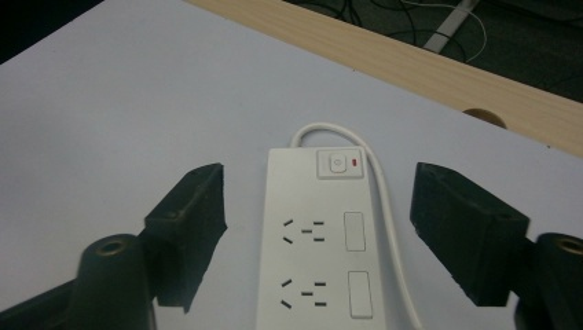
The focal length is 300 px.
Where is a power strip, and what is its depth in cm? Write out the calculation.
Position in the image: (321, 288)
Edges: (263, 238), (374, 238)
Apparent size = 374 - 263 = 111 px
Actual size ≈ 8.2 cm
Depth = focal length · actual size / apparent size = 300 · 8.2 / 111 = 22.2 cm
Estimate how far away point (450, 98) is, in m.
0.33
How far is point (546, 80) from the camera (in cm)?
110.1
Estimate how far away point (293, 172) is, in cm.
25.0
